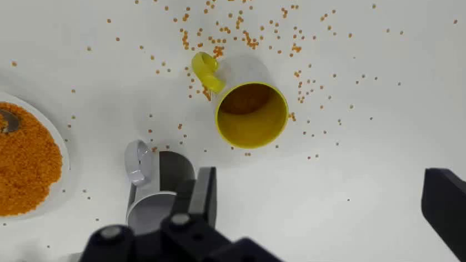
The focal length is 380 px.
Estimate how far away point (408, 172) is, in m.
0.621
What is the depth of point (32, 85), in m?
0.451
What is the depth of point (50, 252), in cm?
56.6
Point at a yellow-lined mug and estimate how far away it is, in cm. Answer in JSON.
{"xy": [250, 105], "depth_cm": 50.1}
